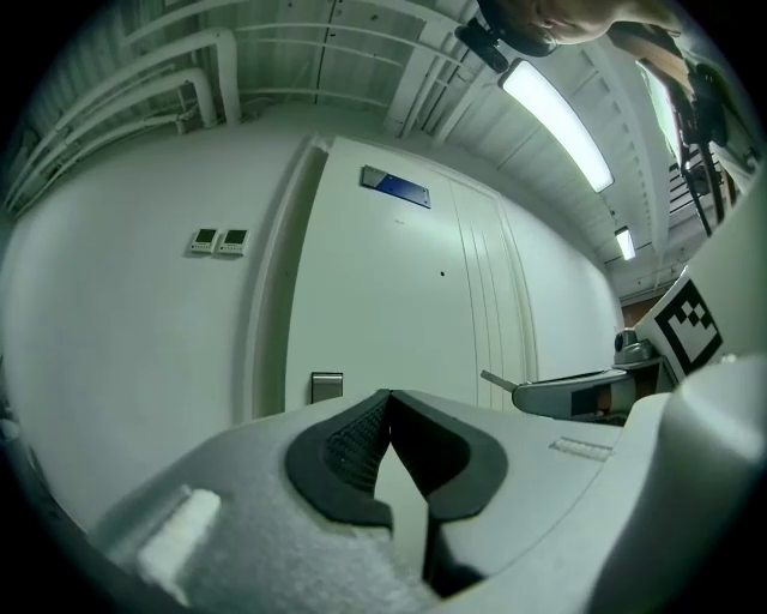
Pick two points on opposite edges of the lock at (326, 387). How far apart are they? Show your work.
Physical size ~ 6.7 cm
Opposite edges: (310, 387), (342, 387)
Size in pixels = 342 - 310 = 32 px
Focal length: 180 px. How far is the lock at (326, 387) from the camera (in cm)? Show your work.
Depth = focal length * physical size / size in pixels = 180 * 6.7 / 32 = 37.7 cm
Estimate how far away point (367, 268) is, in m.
0.47
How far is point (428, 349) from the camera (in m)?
0.48
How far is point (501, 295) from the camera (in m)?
0.67
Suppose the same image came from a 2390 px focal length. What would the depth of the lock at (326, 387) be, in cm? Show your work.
Depth = focal length * physical size / size in pixels = 2390 * 6.7 / 32 = 500.4 cm
